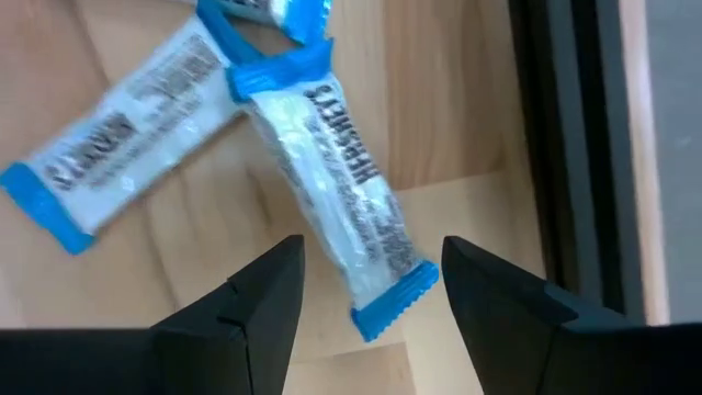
Input: At what distance from the camera does the dark frame rail at (570, 143) appear?
Output: 4.4 in.
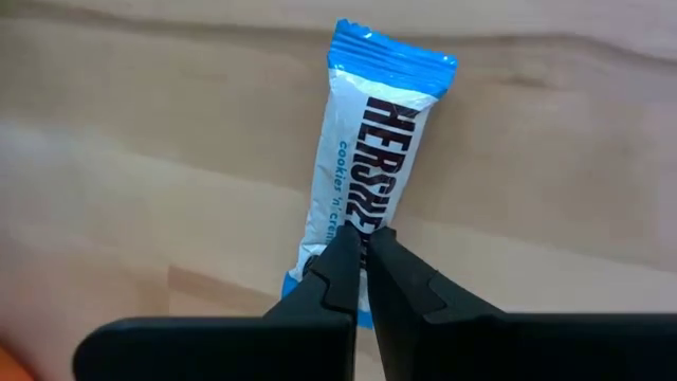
Input: At what distance from the camera does the spot at pixel (185, 170) appear?
Output: 5.0 in.
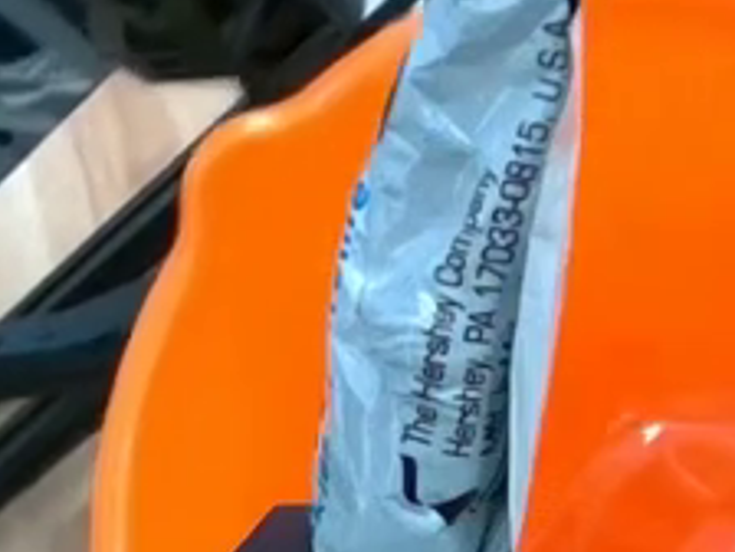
Input: At what distance from the camera does the spot at pixel (710, 70) appear?
Output: 7.6 in.
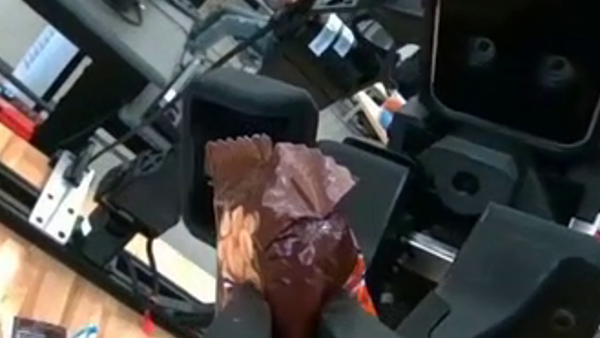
Input: At what distance from the camera does the dark brown glossy-wrapped candy bar at (285, 251) appear?
Output: 3.9 in.
